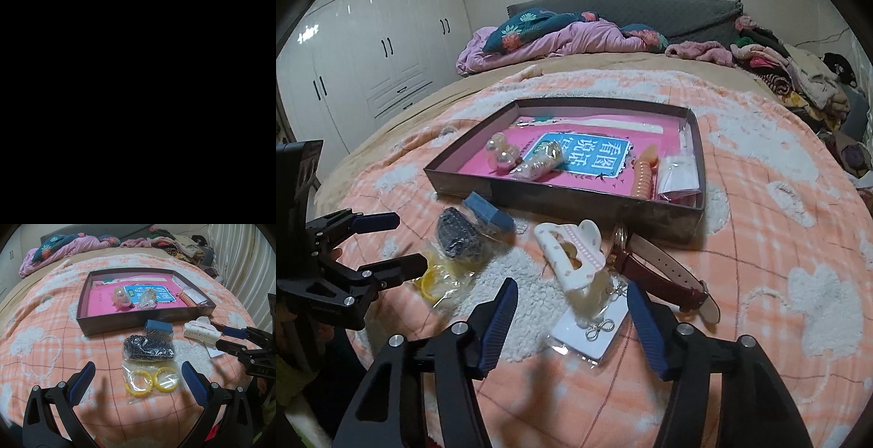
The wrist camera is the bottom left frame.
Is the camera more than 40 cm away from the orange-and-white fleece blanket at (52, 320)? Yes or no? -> No.
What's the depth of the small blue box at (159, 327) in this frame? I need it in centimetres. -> Approximately 15.4 cm.
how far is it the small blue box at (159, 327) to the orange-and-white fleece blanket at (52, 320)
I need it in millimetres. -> Approximately 231 mm.
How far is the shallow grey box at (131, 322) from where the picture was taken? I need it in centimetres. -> Approximately 17.2 cm.
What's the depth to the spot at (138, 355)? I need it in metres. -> Approximately 0.140 m.
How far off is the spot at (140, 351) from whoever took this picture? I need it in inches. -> Approximately 5.5 in.
